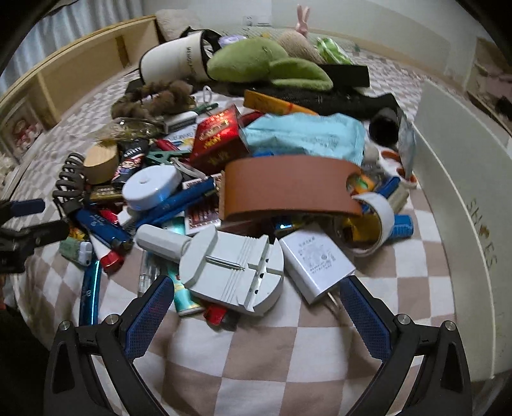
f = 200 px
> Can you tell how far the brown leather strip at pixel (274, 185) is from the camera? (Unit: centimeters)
13.3 centimeters.
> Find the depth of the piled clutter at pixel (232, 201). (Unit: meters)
0.139 meters.
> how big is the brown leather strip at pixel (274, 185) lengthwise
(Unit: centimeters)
9.0 centimeters.
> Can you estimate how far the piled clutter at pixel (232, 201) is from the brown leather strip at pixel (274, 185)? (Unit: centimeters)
3.2 centimeters.
